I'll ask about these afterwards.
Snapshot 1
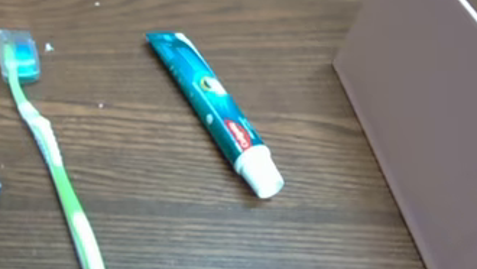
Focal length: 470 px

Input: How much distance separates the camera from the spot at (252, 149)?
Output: 10.4 in
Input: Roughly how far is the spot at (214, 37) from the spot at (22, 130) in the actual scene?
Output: 6.4 in
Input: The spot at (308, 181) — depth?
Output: 11.2 in
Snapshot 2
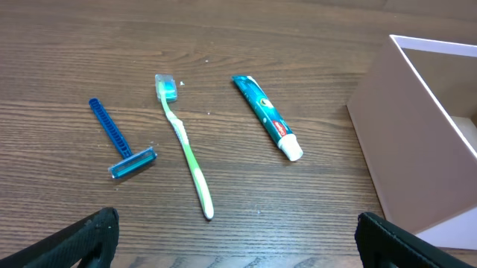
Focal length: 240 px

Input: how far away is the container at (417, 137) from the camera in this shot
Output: 7.9 in
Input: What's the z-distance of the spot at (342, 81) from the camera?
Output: 14.5 in
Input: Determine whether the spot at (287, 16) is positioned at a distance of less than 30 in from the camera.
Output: yes
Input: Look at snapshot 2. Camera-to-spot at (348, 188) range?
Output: 9.8 in
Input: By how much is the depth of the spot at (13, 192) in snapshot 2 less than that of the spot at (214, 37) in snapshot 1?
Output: 5.9 in
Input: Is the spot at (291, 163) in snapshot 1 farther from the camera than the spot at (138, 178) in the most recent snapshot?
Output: yes
